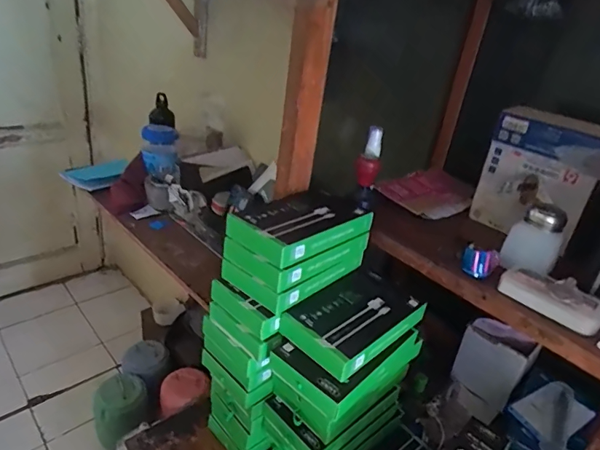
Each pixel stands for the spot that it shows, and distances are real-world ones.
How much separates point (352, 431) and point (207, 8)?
3.935ft

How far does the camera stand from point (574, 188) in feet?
1.678

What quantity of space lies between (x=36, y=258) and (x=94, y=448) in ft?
2.400

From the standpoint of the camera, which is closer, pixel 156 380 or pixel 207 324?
pixel 207 324

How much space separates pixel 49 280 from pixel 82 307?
0.186 m

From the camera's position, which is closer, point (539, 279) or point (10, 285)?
point (539, 279)

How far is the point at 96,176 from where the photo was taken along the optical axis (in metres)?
1.069

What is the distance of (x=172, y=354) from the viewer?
1.386 meters

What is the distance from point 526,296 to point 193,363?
116.2 centimetres

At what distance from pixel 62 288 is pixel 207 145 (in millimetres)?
1027

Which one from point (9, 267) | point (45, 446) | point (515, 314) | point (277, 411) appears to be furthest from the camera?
point (9, 267)

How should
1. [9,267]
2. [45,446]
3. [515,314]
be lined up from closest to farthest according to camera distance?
[515,314] → [45,446] → [9,267]

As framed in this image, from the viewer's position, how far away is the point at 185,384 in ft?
4.427

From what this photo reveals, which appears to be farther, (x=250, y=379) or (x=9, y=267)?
(x=9, y=267)

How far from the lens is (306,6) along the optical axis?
1.493 feet

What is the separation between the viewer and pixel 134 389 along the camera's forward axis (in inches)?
48.49

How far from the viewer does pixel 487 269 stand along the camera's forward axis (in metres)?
0.466

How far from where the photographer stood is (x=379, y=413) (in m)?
0.536

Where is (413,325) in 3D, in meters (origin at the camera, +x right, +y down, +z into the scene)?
(0.129, 0.115, 0.493)

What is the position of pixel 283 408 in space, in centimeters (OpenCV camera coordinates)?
(-1.9, 21.4, 50.5)

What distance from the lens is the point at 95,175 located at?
3.509 ft

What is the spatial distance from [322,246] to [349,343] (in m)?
0.106

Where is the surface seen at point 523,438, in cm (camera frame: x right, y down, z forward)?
(29.2, 28.0, 56.6)
